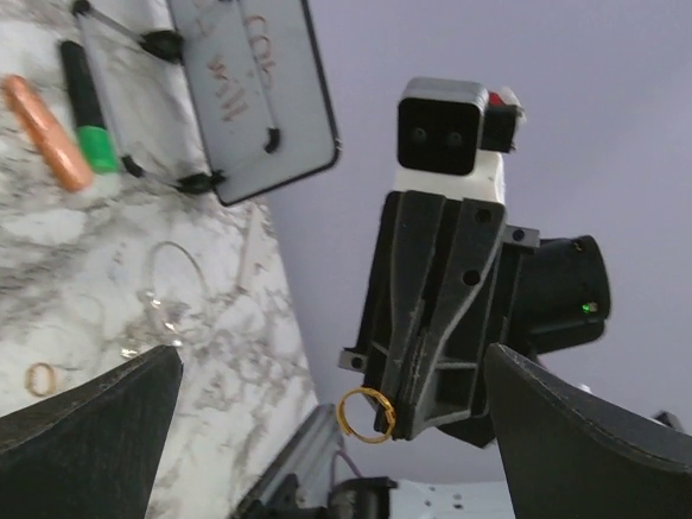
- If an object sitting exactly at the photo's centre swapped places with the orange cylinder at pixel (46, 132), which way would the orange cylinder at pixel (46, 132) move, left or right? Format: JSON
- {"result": "right"}
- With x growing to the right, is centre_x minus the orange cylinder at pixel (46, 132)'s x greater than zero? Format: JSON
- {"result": "yes"}
